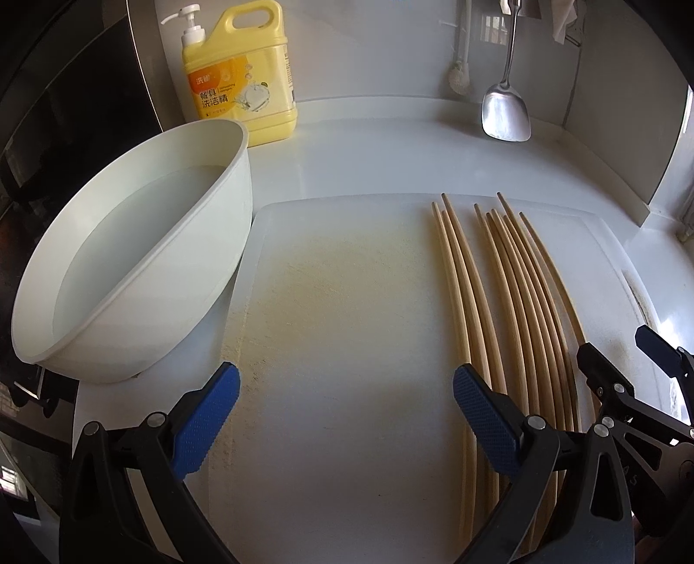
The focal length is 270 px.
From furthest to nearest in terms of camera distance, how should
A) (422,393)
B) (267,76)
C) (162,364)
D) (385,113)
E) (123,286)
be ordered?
1. (385,113)
2. (267,76)
3. (162,364)
4. (422,393)
5. (123,286)

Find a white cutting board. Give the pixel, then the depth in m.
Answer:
[347, 304], 0.154 m

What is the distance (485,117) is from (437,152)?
0.133 m

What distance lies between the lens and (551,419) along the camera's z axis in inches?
3.84

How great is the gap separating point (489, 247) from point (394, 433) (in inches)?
5.51

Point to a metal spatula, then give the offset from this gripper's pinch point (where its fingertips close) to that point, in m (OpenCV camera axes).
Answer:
(505, 113), offset (0.242, -0.304, 0.153)

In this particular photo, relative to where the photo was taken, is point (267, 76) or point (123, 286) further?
point (267, 76)

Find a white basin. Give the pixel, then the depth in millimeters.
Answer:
[130,260], 175 millimeters

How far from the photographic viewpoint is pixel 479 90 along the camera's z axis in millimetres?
314

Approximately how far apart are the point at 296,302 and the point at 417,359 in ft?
0.254

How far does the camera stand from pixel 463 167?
0.261 meters

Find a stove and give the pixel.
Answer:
(65,109)

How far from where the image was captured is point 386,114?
36.0cm

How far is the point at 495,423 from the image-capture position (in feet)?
0.228

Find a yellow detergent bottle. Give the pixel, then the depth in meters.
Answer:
(243, 78), 0.233 meters

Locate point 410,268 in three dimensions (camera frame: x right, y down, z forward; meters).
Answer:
(0.041, -0.014, 0.167)

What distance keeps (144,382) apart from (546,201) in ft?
1.354

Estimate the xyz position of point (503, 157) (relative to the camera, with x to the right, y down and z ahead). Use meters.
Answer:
(0.214, -0.181, 0.285)

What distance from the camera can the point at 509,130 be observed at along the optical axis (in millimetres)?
302

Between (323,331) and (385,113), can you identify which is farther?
(385,113)

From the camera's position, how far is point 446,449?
0.342ft

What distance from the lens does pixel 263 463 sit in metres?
0.105
